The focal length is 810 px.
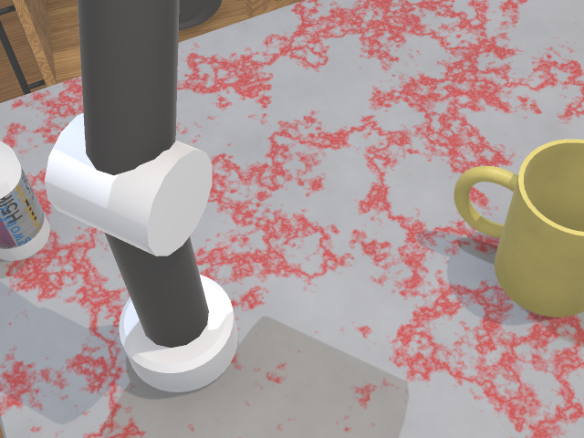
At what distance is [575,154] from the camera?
19.70 inches

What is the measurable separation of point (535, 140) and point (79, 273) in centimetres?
34.9

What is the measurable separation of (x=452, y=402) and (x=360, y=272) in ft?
0.354

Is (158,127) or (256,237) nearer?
(158,127)

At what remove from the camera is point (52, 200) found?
0.384 metres

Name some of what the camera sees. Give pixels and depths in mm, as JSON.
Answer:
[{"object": "mug", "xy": [530, 239], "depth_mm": 479}]

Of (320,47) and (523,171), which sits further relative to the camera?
(320,47)

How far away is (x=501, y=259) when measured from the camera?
20.77 inches

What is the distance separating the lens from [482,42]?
2.231 ft

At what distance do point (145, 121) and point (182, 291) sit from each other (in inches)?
4.93

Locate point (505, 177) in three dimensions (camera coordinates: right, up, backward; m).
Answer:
(0.130, 0.025, -0.493)

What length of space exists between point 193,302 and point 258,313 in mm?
83

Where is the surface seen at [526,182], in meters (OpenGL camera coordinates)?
(0.146, 0.023, -0.507)

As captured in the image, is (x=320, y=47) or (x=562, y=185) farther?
(x=320, y=47)

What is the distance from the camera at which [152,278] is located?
0.423 meters

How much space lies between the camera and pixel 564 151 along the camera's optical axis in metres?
0.499

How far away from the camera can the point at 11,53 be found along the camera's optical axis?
3.799 feet

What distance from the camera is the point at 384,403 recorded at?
1.623ft
